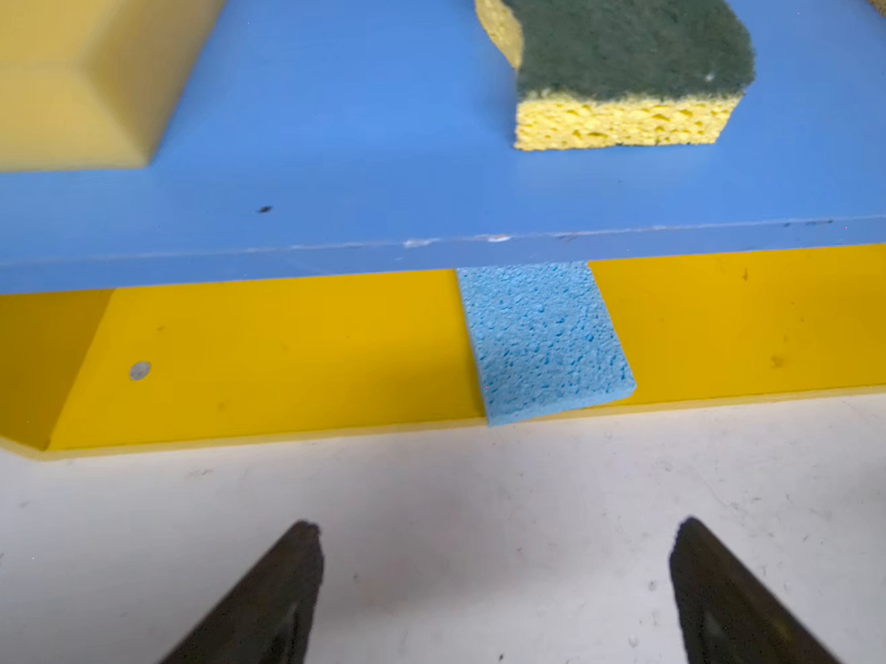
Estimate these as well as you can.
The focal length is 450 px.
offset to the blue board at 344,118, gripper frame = Left by 47 millimetres, up by 67 millimetres, forward by 87 millimetres
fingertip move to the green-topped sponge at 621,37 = Right by 37 millimetres, up by 88 millimetres, forward by 82 millimetres
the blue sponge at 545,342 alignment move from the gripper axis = Right by 28 millimetres, down by 44 millimetres
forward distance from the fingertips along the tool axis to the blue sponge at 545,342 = 133 millimetres
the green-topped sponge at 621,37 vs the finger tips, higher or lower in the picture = Higher
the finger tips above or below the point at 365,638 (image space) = Above
